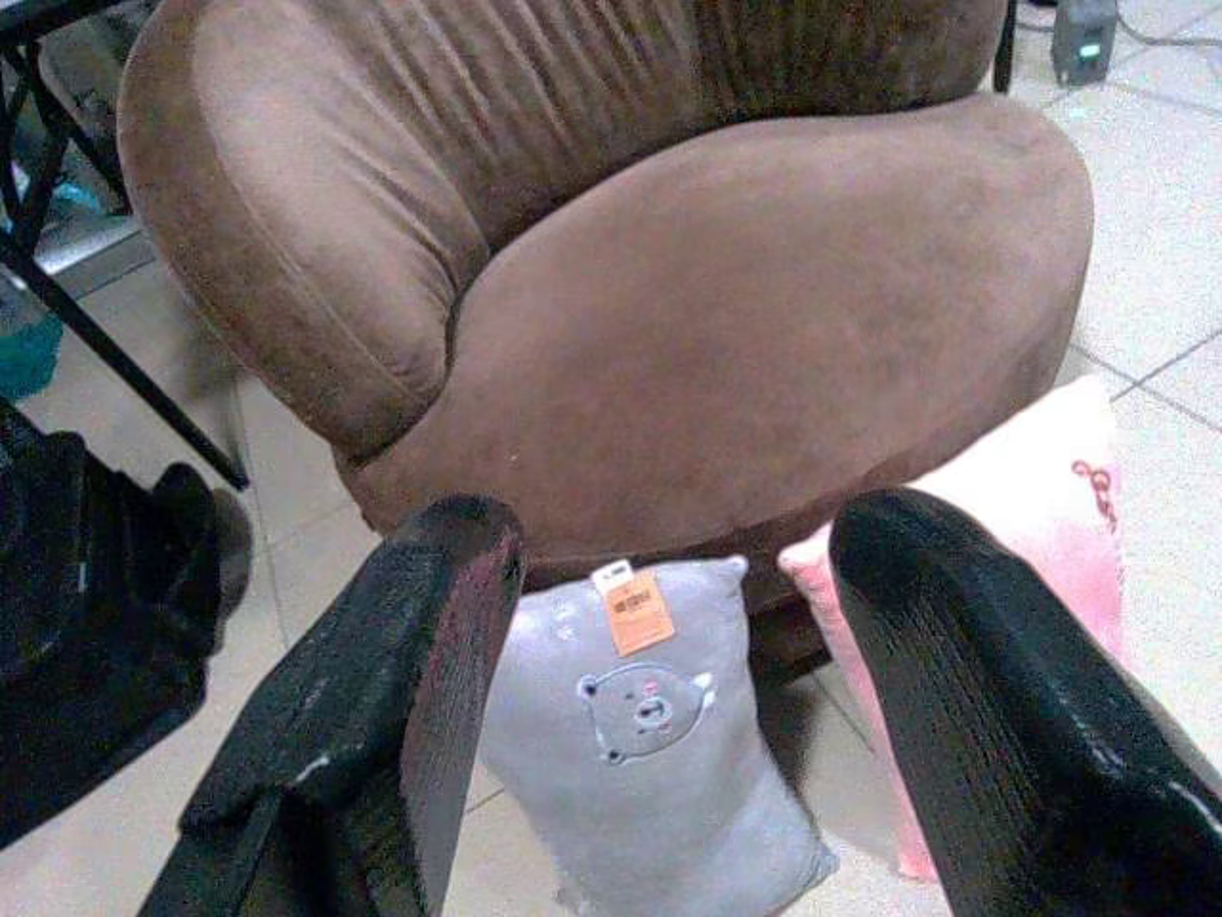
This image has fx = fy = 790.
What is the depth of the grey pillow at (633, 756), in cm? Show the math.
Real size ≈ 20.6 cm
Edges: (509, 794), (758, 720)
Apparent size = √((758 − 509)² + (794 − 720)²) = 260 px
Depth = focal length × real size / apparent size = 790 × 20.6 / 260 = 62.6 cm
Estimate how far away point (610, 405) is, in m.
0.65
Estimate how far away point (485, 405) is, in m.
0.71
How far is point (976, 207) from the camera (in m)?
0.69
